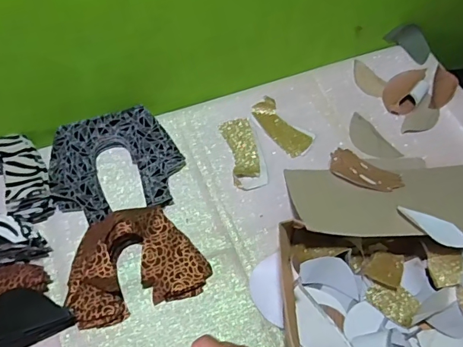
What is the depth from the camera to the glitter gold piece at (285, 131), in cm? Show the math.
Opposite edges: (255, 103), (304, 152)
Actual size across the view ≈ 11.8 cm
Apparent size = sqrt((304 - 255)^2 + (152 - 103)^2) = 69 px
Focal length ≈ 430 px
Depth = focal length * actual size / apparent size = 430 * 11.8 / 69 = 73.5 cm
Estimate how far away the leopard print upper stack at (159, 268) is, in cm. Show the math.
Opposite edges: (64, 304), (203, 255)
Actual size across the view ≈ 20.3 cm
Apparent size = sqrt((203 - 64)^2 + (304 - 255)^2) = 147 px
Depth = focal length * actual size / apparent size = 430 * 20.3 / 147 = 59.4 cm
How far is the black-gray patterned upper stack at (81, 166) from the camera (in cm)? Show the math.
Opposite edges: (50, 191), (183, 155)
Actual size across the view ≈ 21.8 cm
Apparent size = sqrt((183 - 50)^2 + (191 - 155)^2) = 138 px
Depth = focal length * actual size / apparent size = 430 * 21.8 / 138 = 67.9 cm
